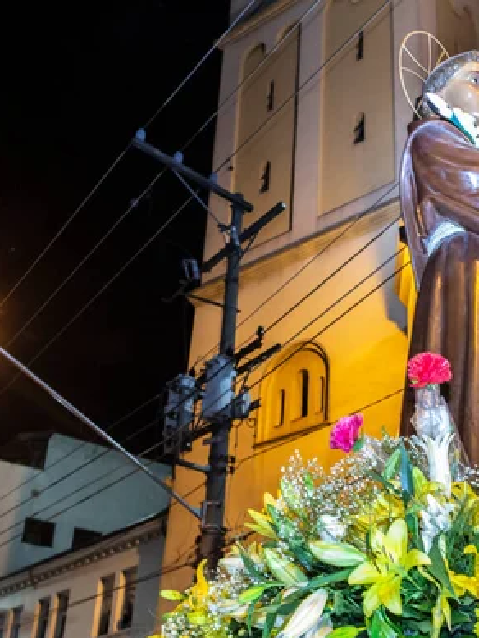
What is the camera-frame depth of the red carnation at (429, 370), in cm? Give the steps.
Opposite edges: (406, 370), (451, 370)
Physical span across the view: about 16.2 cm
Span in the image = 451 - 406 = 45 px
Focal length: about 890 px
Depth = focal length * physical span / span in the image = 890 * 16.2 / 45 = 320.4 cm
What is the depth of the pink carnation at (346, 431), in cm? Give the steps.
Opposite edges: (347, 415), (347, 453)
Physical span across the view: about 14.4 cm
Span in the image = 453 - 415 = 38 px
Depth = focal length * physical span / span in the image = 890 * 14.4 / 38 = 337.3 cm
